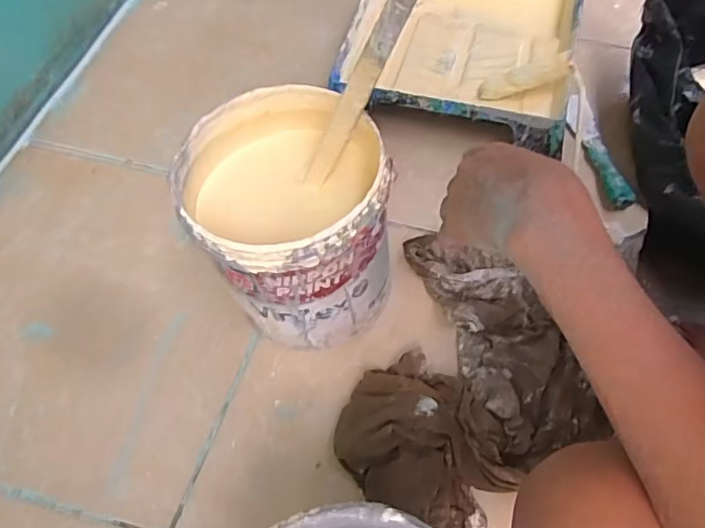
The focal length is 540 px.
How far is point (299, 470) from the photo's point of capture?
1.662 feet

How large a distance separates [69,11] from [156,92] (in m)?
0.170

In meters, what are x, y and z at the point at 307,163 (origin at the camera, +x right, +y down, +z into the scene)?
(-0.036, -0.087, 0.521)

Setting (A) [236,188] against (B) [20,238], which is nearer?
(A) [236,188]

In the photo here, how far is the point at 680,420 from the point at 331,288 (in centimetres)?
32.2

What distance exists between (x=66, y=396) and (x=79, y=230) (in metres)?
0.215

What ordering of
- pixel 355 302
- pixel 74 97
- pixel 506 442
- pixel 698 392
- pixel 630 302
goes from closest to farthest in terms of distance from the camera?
1. pixel 698 392
2. pixel 630 302
3. pixel 506 442
4. pixel 355 302
5. pixel 74 97

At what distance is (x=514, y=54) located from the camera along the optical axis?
76.0 cm

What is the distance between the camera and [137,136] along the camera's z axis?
77.8 cm

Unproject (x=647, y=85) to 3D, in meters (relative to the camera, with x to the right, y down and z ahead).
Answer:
(0.353, -0.207, 0.636)

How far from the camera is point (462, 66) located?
74.6cm

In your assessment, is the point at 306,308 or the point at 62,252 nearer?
the point at 306,308

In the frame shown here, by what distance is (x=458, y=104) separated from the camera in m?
0.660

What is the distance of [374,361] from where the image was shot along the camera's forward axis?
1.856 feet

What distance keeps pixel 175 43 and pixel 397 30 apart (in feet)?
1.851

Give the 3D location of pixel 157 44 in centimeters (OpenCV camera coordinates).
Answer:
(-26.5, -30.0, 85.7)

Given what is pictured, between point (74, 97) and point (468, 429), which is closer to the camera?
point (468, 429)

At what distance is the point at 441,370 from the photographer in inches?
21.64

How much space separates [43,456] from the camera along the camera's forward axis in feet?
1.814

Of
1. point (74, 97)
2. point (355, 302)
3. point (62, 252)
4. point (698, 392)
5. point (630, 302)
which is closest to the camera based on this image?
point (698, 392)

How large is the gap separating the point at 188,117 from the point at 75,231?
207mm

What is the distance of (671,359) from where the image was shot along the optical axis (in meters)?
0.224

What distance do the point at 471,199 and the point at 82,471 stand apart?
469 millimetres
